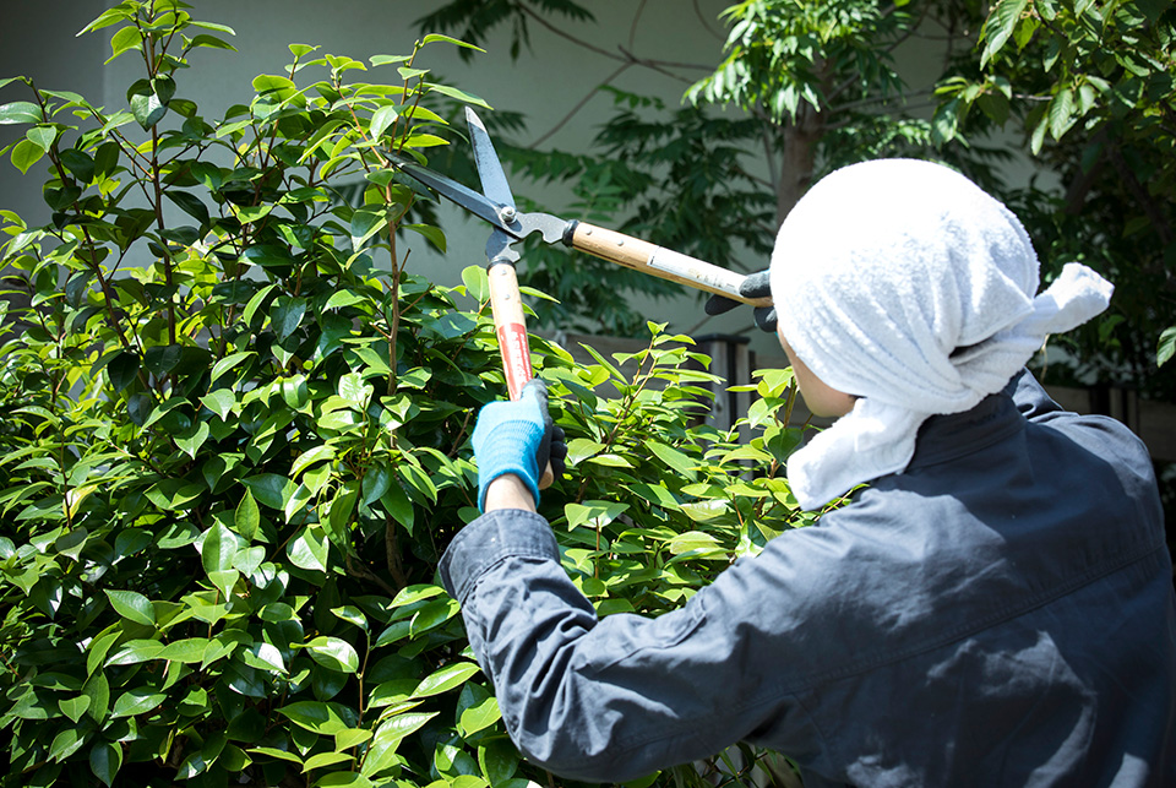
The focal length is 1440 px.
How far away from the viewer does the white towel head wrap sit? No need to be exact. Answer in a sentence. Answer: Its depth is about 4 ft.
Which of the blue work glove seen at (x=518, y=440) and the metal blade seen at (x=457, y=194) is the camera farther from? Answer in a sentence. Answer: I'd go with the metal blade.
Does the wooden handle seen at (x=512, y=336) surpass 0.2 ft in width? Return a boolean. Answer: false
Determine the distance from the metal blade seen at (x=457, y=194) to the white towel head wrap seen at (x=908, y=309). No need to be exact. Tell me briefly. Answer: Looks like 2 ft.
depth of the green leaf seen at (x=392, y=739)
No need to be exact. Answer in a sentence. Answer: The green leaf seen at (x=392, y=739) sits about 5 ft away.
